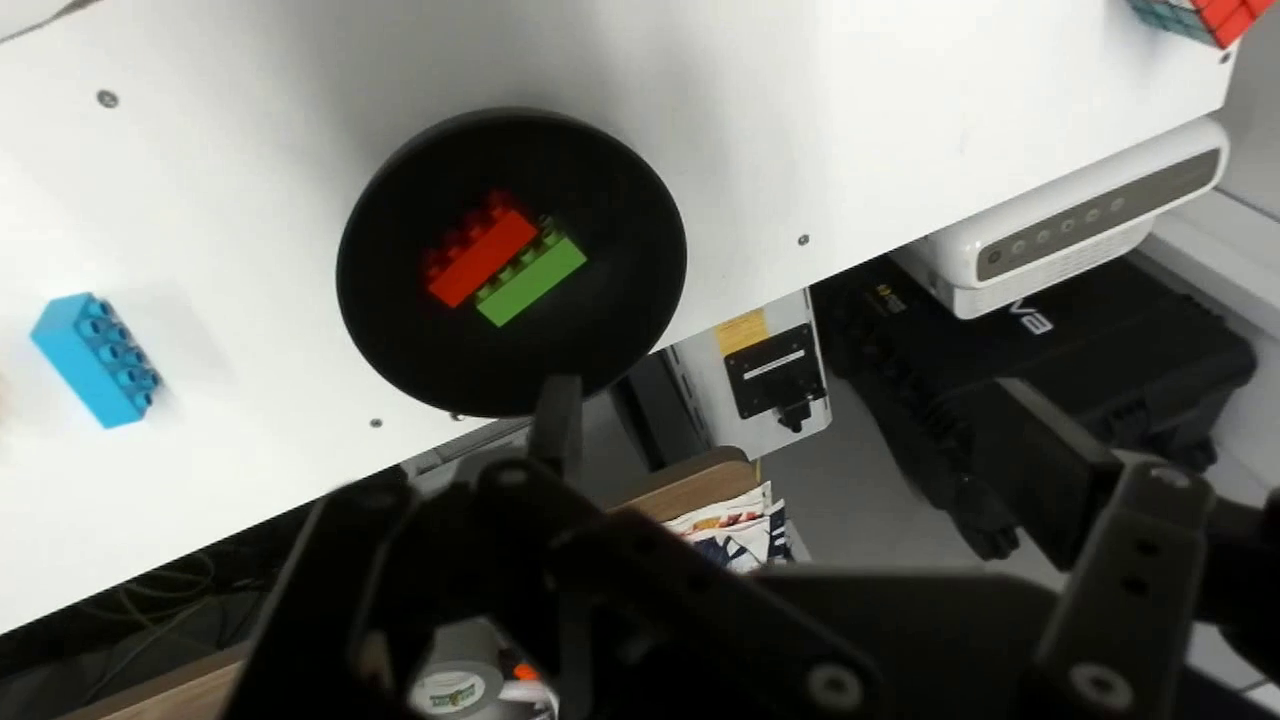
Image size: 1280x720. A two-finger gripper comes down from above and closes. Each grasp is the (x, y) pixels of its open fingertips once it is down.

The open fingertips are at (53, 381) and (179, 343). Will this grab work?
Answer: Yes

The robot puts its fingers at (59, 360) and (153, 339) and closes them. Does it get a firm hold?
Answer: Yes

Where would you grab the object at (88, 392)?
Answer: [[19, 337], [183, 362]]

